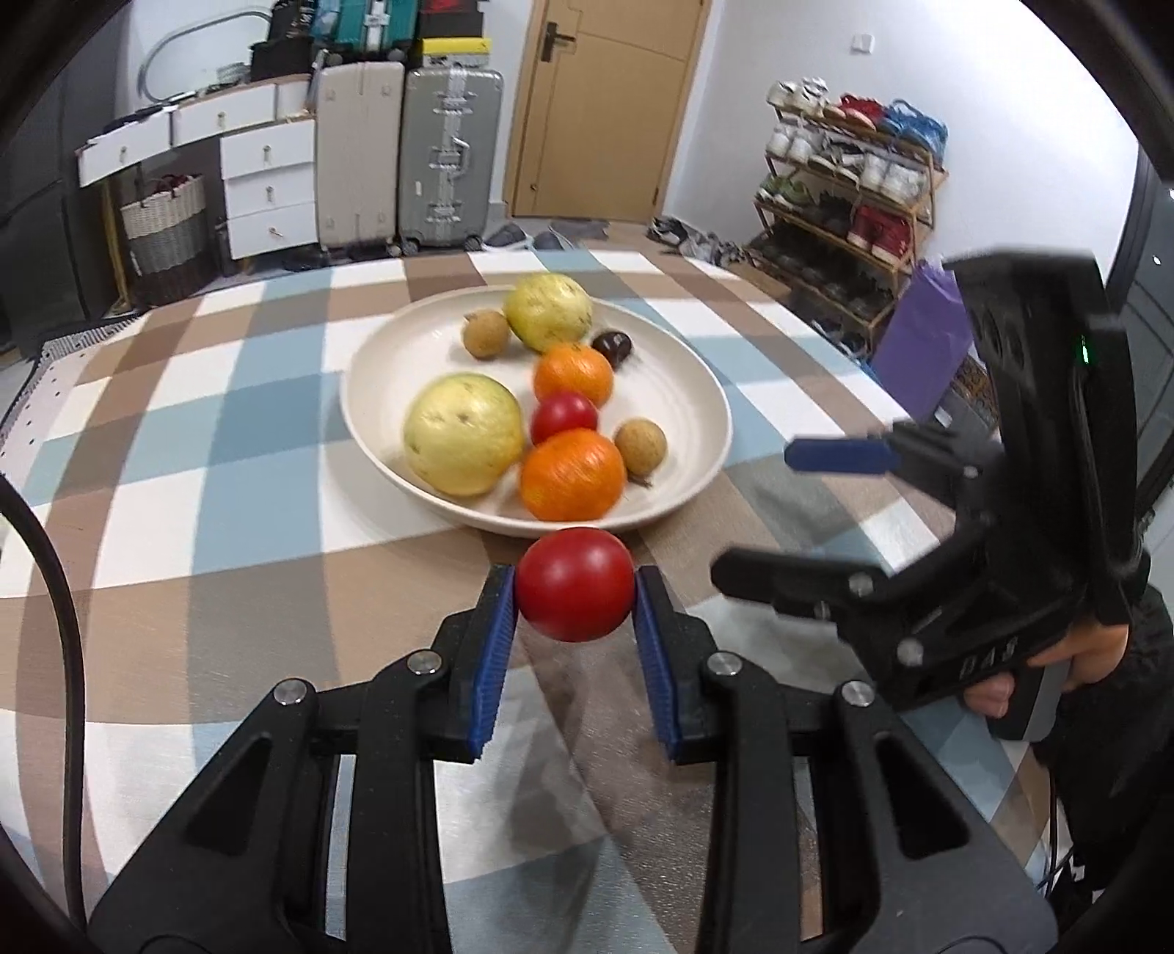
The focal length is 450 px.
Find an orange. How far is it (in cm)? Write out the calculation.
Pixel: (572, 478)
Edge pixels: (520, 475), (626, 475)
Apparent size = 626 - 520 = 106 px
True size: about 4.2 cm
Depth = focal length * true size / apparent size = 450 * 4.2 / 106 = 17.8 cm
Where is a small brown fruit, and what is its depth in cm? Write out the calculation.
Pixel: (486, 329)
Edge pixels: (461, 334), (509, 334)
Apparent size = 509 - 461 = 48 px
True size: about 2.9 cm
Depth = focal length * true size / apparent size = 450 * 2.9 / 48 = 27.2 cm
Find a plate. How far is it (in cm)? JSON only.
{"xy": [666, 385], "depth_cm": 28.6}
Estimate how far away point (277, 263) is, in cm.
138.7
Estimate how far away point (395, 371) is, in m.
0.242
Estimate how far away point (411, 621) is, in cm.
15.2
